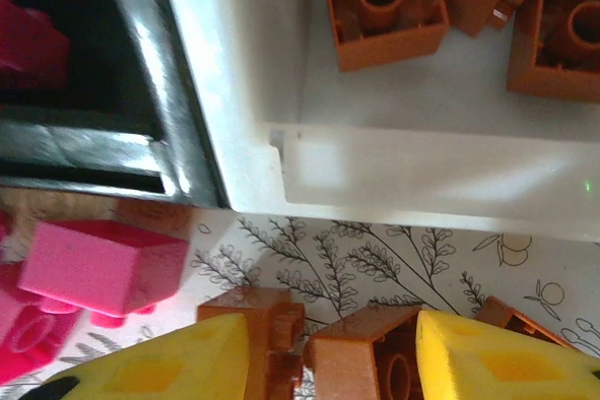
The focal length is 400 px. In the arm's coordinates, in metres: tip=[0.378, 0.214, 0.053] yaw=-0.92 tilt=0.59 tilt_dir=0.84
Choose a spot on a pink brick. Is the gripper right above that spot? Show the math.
Pink brick: pixel (112, 268)
Where the gripper would land: (336, 325)
Offset right in the image ≈ -0.060 m
Offset up in the image ≈ 0.014 m
Image right, in the arm's axes = (cos(yaw), sin(yaw)) = (cos(-0.92), sin(-0.92)) = (0.606, -0.796)
Image up, in the arm's axes = (-sin(yaw), cos(yaw)) = (0.796, 0.606)
Move = offset right · image right + offset up · image up = -0.060 · (0.606, -0.796) + 0.014 · (0.796, 0.606) = (-0.025, 0.056) m
Target = tip + move = (0.378, 0.214) + (-0.025, 0.056) = (0.353, 0.270) m
Distance to move = √((-0.025)² + 0.056²) = 0.061 m
Lined up (within 0.02 m)? 0.061 ≥ 0.02, so no
